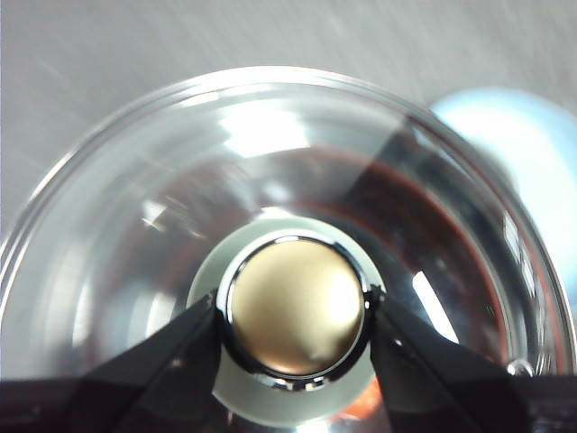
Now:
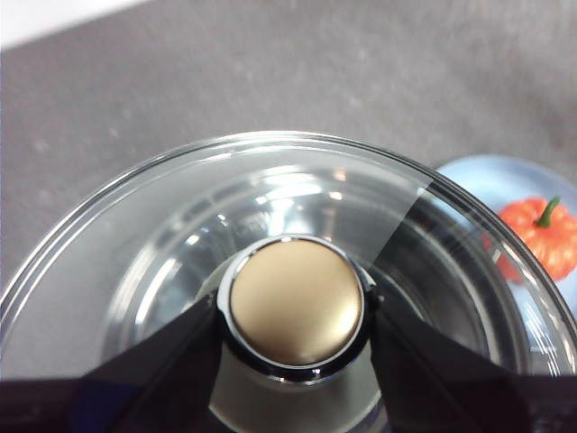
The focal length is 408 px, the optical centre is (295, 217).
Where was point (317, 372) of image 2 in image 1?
moved
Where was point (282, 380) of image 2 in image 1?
moved
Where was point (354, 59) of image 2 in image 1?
out of view
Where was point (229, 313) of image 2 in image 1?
moved
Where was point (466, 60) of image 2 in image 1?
out of view
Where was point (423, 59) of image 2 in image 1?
out of view
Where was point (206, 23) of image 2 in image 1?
out of view
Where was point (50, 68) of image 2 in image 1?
out of view
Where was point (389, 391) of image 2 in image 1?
on the gripper
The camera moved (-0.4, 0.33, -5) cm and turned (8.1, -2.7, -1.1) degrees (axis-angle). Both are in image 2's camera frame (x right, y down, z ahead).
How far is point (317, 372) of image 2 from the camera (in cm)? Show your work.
Same point in image 1: it moved, so can't triangulate
Depth by eye ≈ 10.1 cm
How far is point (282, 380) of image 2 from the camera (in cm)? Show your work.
Same point in image 1: it moved, so can't triangulate
Depth by eye ≈ 10.3 cm
